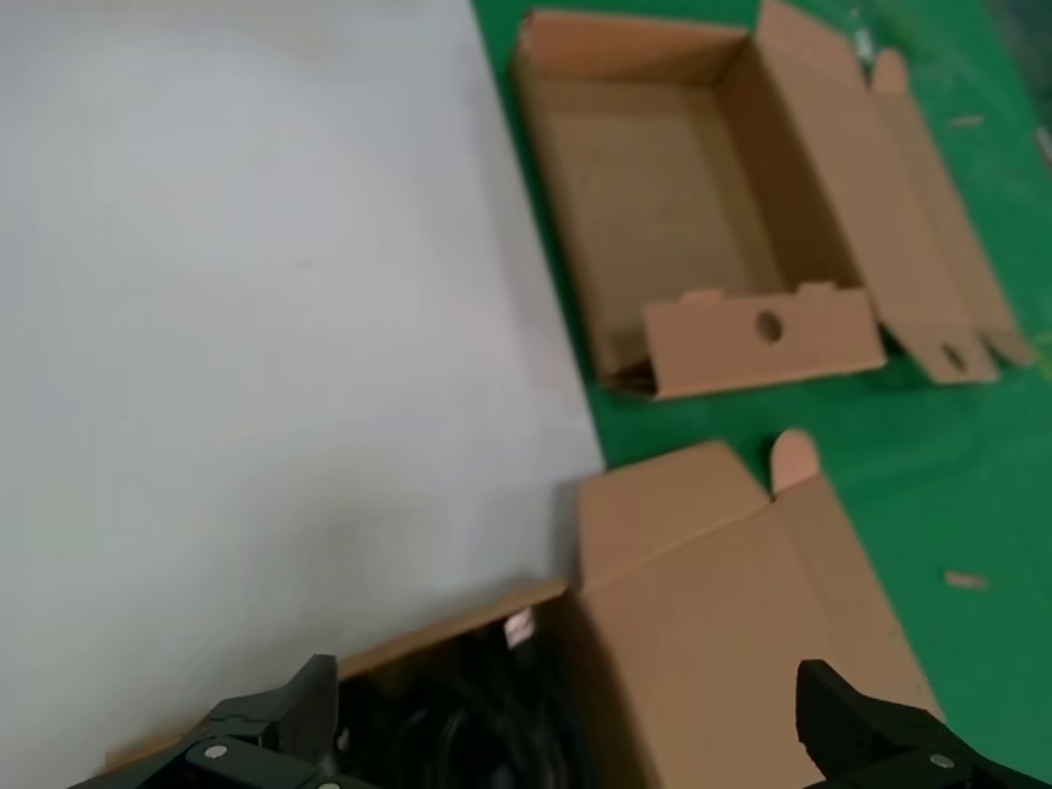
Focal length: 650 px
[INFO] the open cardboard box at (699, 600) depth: 324 millimeters.
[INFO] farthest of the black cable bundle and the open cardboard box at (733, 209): The open cardboard box.
